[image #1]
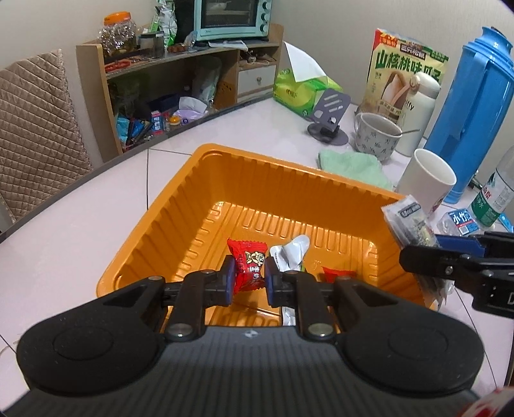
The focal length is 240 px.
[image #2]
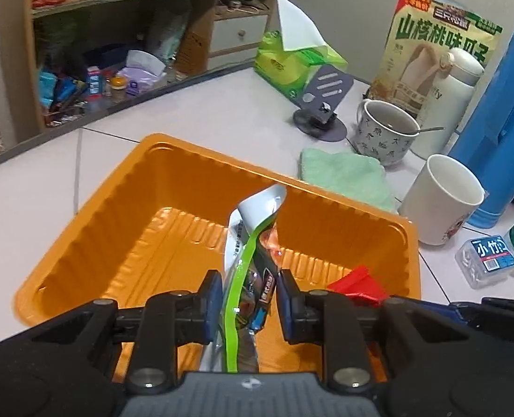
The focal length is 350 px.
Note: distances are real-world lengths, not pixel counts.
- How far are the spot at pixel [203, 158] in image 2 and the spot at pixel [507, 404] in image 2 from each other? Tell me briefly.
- Somewhere around 30.2 cm.
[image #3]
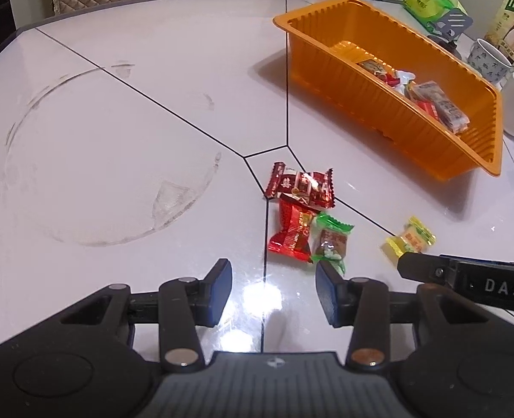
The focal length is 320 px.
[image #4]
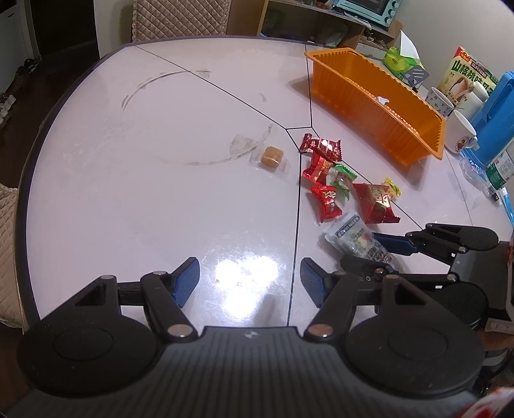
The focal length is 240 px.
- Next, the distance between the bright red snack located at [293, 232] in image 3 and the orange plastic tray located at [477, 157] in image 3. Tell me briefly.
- Roughly 18.5 cm.
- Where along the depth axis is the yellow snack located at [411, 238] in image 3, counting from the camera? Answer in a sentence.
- The yellow snack located at [411, 238] in image 3 sits about 24.6 cm away.
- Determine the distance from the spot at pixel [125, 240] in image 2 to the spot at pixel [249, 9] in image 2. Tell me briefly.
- Looks like 110.2 cm.
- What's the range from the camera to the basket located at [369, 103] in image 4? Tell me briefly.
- About 31.4 cm from the camera.
